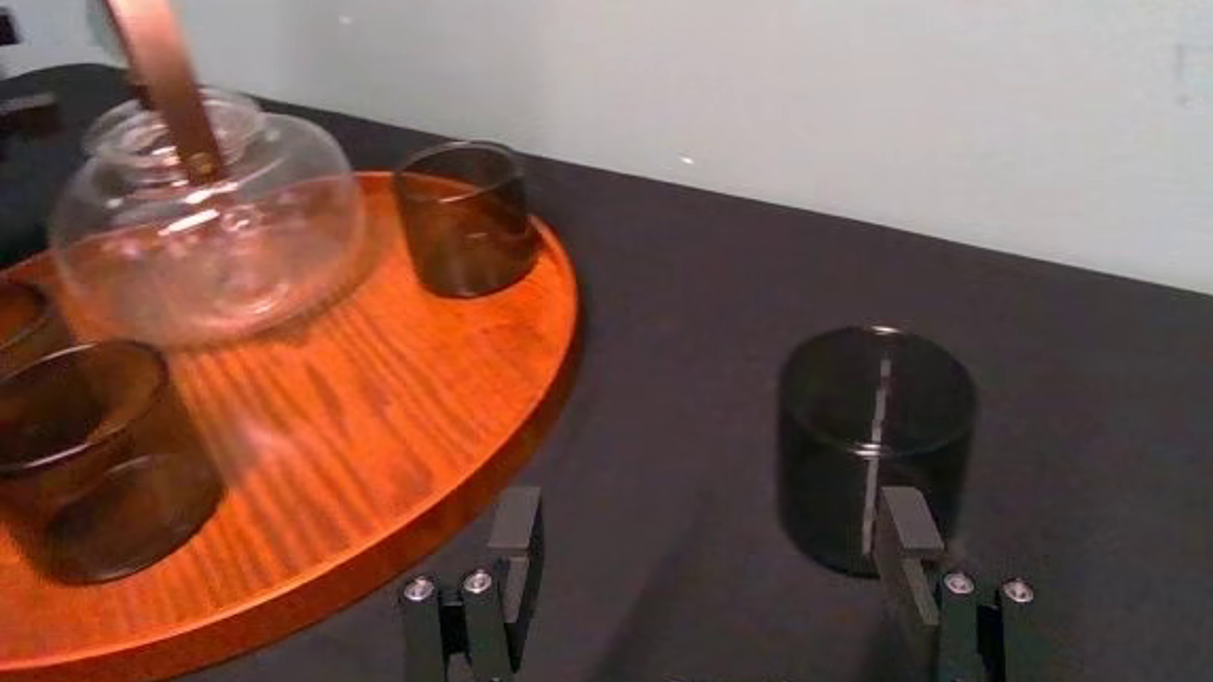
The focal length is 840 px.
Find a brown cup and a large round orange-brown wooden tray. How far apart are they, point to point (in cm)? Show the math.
Brown cup: pixel (111, 481), depth ≈ 27.4 cm
Large round orange-brown wooden tray: pixel (365, 428), depth ≈ 35.0 cm
Difference across the image ≈ 5.6 cm
Depth difference = 35.0 - 27.4 = 7.6 cm
Distance = √(difference across the image² + depth difference²) = √(5.6² + 7.6²) = 9.4 cm
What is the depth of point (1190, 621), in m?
0.258
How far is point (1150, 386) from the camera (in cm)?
35.0
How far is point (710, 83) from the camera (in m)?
0.501
